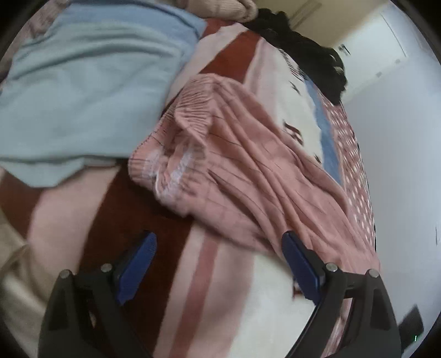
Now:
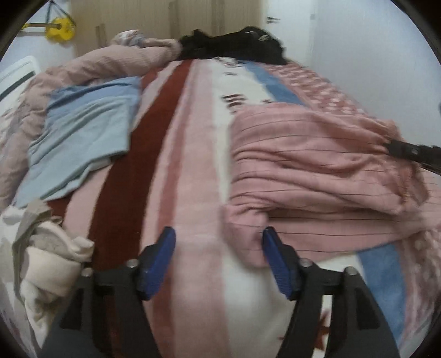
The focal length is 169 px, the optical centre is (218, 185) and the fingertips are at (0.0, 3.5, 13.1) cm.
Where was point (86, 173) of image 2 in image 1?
[71, 168]
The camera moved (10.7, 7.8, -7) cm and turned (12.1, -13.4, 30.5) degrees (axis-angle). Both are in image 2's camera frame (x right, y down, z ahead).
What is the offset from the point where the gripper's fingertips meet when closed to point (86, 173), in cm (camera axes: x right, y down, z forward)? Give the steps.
In image 1: (71, 168)
Lens distortion: too large to triangulate
Depth ≈ 17.9 cm
Right of the camera ≈ -18.1 cm
Down from the camera ≈ -1.7 cm
From the fingertips = (right, down, depth) − fingertips = (-18.1, -1.7, 17.9) − (0.0, 3.5, 13.1) = (-18.1, -5.2, 4.8) cm
Between the fingers? no
